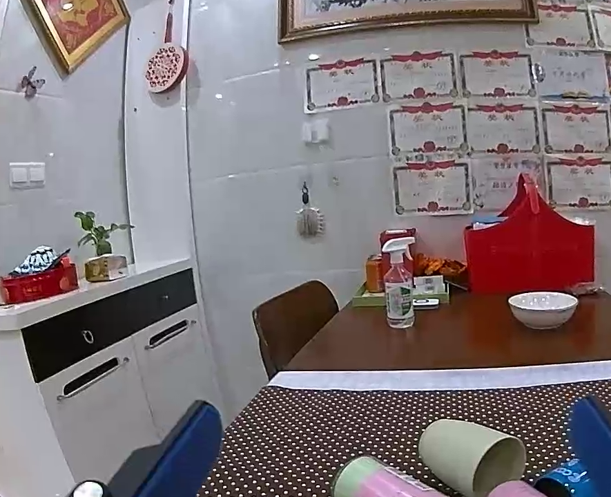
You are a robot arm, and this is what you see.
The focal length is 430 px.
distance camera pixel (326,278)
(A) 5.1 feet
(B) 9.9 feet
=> A
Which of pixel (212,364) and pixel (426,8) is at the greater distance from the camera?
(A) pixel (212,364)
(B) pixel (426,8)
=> A
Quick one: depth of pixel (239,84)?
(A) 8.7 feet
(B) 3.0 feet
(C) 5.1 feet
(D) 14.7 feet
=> C
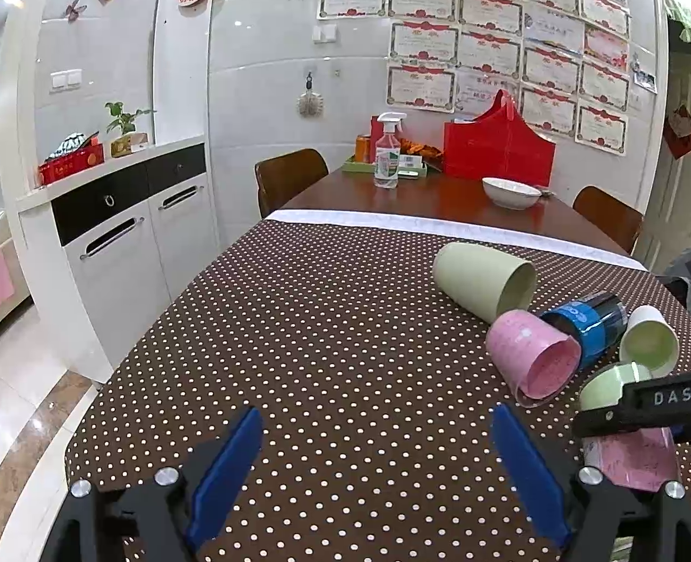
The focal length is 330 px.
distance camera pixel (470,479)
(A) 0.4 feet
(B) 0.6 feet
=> B
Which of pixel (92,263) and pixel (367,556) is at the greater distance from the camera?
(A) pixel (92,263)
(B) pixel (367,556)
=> A
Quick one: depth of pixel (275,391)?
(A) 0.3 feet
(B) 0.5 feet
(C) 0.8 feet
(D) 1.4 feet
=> C
